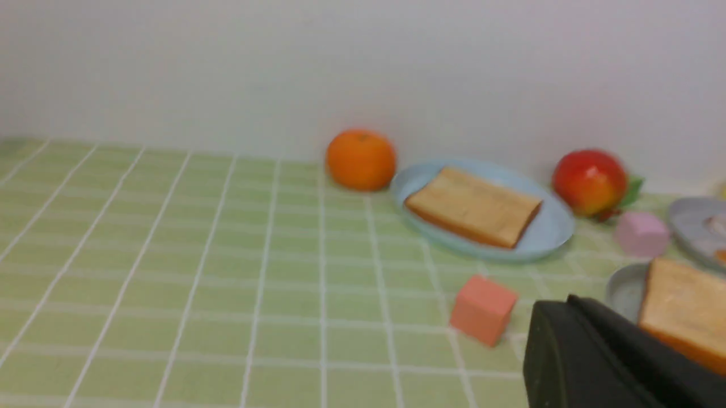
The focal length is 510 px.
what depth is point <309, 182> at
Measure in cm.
53.0
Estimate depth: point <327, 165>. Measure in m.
0.564
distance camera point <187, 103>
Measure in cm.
55.0
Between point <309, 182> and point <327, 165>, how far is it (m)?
0.043
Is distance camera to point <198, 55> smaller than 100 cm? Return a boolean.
true
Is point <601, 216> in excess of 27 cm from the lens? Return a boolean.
true
